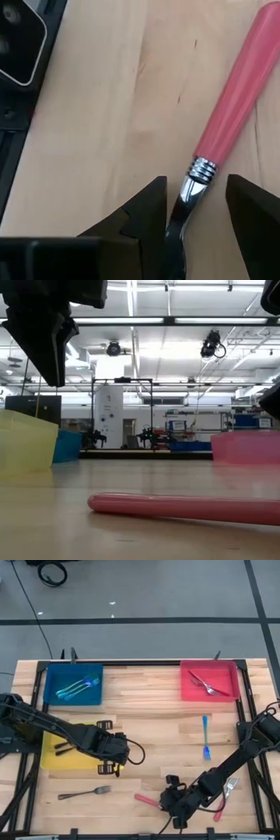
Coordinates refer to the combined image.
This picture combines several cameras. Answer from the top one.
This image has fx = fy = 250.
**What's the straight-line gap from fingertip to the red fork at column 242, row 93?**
~4.2 centimeters

